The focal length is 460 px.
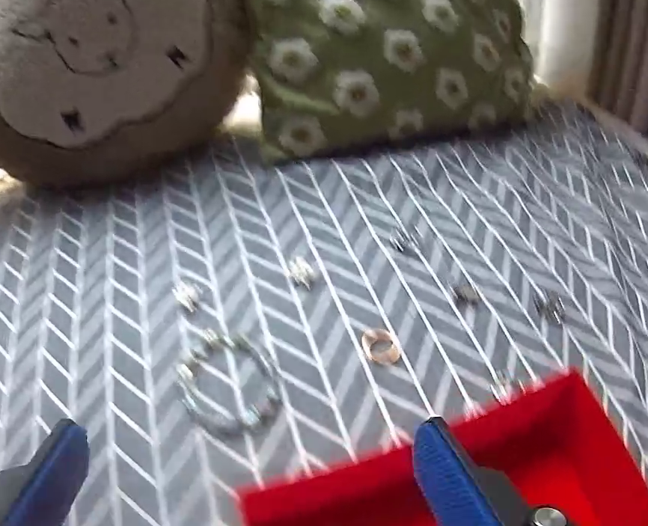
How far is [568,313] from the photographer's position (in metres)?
0.334

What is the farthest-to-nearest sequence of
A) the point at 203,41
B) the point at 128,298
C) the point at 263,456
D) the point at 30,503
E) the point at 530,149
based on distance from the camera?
the point at 530,149
the point at 203,41
the point at 128,298
the point at 263,456
the point at 30,503

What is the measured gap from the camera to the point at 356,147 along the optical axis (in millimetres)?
480

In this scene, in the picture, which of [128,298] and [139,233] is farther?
[139,233]

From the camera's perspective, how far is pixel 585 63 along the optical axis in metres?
0.645

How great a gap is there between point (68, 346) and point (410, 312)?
0.251m

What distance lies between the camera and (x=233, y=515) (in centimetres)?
21.7

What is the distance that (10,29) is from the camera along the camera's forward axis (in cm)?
32.1

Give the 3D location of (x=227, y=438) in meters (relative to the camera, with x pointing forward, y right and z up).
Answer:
(0.252, -0.054, -0.103)

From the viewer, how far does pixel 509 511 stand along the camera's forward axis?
0.077m

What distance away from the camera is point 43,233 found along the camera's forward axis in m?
0.387

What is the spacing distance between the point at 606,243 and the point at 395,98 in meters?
0.257

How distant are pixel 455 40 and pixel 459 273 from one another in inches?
10.96

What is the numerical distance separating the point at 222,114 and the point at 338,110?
0.437ft

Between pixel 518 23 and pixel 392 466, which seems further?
pixel 518 23

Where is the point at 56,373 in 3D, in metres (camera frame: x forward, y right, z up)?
(0.275, -0.185, -0.076)

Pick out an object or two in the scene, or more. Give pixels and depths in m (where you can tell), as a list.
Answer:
- red tray [336, 506]: 0.219 m
- gold ring [380, 344]
- green flowered pillow [381, 20]: 0.431 m
- crystal bracelet [230, 390]
- sheep pillow [89, 28]: 0.346 m

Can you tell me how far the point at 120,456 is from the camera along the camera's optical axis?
23.6 centimetres
